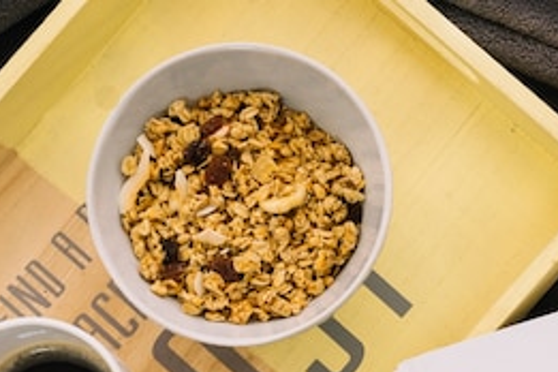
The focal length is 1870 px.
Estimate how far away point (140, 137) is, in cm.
80.6
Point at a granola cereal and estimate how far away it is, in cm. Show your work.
Location: (240, 206)
Endpoints: (120, 165), (353, 246)
Apparent size = sqrt((353 - 120)^2 + (246 - 165)^2) = 247 px
Actual size: about 10.8 cm
Depth = focal length * actual size / apparent size = 1870 * 10.8 / 247 = 81.8 cm
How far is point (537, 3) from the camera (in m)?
0.920
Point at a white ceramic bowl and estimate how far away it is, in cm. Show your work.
Location: (231, 78)
Endpoints: (105, 266), (353, 93)
Apparent size = sqrt((353 - 105)^2 + (266 - 93)^2) = 302 px
Actual size: about 13.0 cm
Depth = focal length * actual size / apparent size = 1870 * 13.0 / 302 = 80.5 cm
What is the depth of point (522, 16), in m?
0.916
